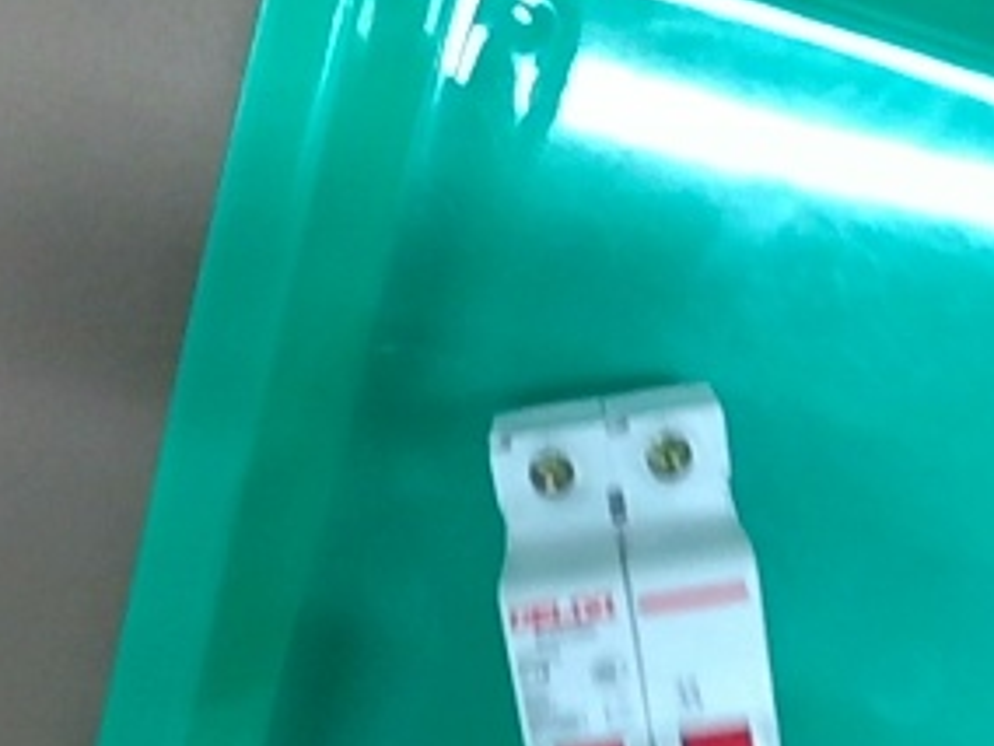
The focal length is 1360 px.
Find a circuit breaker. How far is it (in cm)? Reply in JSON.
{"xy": [645, 632], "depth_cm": 18.4}
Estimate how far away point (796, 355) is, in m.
0.237
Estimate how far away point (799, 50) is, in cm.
22.5
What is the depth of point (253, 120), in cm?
20.2
